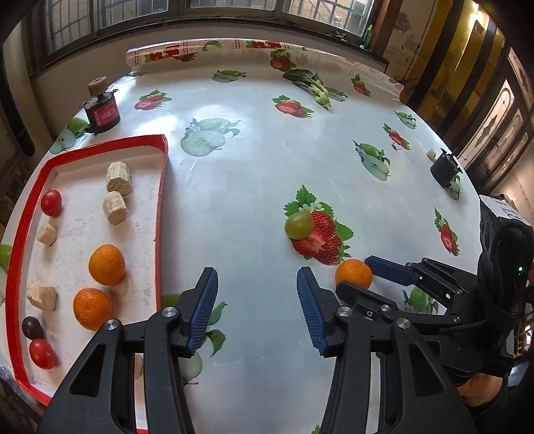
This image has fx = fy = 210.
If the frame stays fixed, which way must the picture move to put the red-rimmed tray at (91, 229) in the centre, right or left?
right

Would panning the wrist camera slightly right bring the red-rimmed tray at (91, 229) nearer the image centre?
no

